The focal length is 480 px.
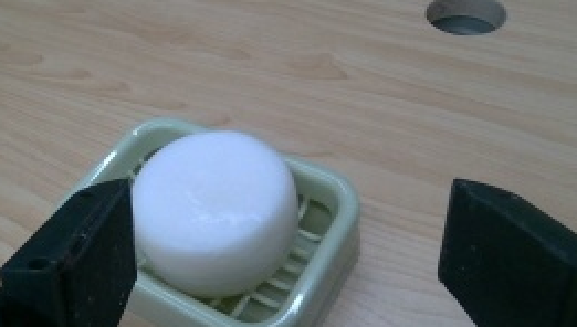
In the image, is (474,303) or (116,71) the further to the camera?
(116,71)

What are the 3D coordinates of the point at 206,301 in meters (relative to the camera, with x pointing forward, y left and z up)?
(0.180, 0.032, -0.053)

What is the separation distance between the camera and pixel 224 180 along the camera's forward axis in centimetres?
18.3

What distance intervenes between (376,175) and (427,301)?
0.07 metres

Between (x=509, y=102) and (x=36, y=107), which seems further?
(x=36, y=107)

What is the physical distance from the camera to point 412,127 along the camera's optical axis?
26.8cm

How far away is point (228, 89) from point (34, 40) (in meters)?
0.18

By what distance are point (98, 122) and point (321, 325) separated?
18.9 centimetres

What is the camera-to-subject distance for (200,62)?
0.33 m

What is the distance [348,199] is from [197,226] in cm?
6.3

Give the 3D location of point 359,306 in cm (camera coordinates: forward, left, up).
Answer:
(20.0, -2.9, -6.0)

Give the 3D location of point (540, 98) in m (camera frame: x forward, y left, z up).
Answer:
(0.276, -0.137, 0.035)

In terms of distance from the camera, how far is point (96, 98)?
0.31 meters

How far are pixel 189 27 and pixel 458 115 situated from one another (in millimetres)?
200

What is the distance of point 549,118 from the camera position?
266 millimetres

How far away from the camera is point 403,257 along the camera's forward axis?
0.704ft

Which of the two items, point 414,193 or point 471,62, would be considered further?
point 471,62

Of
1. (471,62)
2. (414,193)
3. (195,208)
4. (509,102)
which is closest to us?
(195,208)

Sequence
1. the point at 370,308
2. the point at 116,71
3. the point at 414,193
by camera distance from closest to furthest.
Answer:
the point at 370,308 < the point at 414,193 < the point at 116,71

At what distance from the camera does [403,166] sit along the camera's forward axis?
0.25 meters

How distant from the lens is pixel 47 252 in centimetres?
6.7

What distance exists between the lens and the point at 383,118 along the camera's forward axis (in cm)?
27.6

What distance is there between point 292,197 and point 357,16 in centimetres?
20.3
